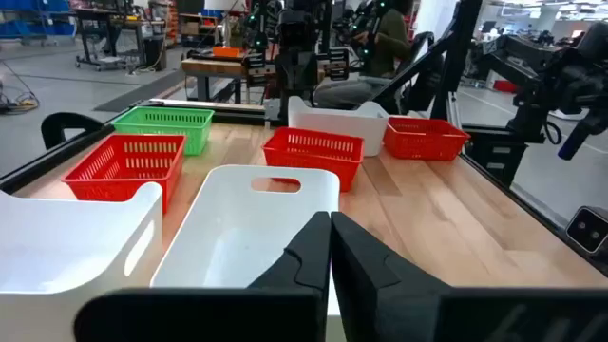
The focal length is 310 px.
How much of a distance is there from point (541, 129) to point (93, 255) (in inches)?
37.62

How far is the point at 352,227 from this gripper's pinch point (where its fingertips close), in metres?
0.020

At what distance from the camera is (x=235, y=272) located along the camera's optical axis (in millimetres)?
314

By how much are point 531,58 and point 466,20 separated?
23.8cm

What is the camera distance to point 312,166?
18.51 inches

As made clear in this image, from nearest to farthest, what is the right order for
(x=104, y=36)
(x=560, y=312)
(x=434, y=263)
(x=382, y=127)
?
(x=560, y=312)
(x=434, y=263)
(x=382, y=127)
(x=104, y=36)

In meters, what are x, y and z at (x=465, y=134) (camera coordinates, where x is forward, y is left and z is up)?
(0.597, -0.312, 0.077)

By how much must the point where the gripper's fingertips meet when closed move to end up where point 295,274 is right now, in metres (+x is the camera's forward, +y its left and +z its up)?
(-0.048, 0.012, -0.001)

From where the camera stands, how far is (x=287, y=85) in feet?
1.954

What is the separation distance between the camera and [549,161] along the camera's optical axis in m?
3.027

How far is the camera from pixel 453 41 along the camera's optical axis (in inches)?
25.86

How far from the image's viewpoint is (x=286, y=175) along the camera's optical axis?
0.354 m

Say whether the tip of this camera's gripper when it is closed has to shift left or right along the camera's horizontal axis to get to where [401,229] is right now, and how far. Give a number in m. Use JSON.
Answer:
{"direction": "right", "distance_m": 0.115}

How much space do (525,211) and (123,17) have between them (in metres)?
5.896

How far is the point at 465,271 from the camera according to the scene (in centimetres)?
34.6

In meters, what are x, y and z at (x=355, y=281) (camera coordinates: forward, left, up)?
(0.073, -0.012, -0.026)

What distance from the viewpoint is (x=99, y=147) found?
0.416 m

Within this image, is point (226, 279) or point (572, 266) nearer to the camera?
point (226, 279)

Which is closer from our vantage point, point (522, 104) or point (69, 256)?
point (69, 256)

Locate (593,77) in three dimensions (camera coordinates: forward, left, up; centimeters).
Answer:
(63.5, -59.8, 20.1)

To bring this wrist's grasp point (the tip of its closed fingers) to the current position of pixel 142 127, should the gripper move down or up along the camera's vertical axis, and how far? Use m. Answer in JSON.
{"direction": "up", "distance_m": 0.095}

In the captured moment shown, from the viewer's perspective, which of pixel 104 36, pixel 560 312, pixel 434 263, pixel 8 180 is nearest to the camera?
pixel 560 312

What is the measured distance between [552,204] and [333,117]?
8.133ft

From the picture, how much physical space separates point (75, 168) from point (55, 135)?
0.919 ft

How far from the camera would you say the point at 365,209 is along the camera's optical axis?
440 millimetres

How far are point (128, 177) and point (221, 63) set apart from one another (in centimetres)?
133.9

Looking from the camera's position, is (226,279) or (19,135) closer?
(226,279)
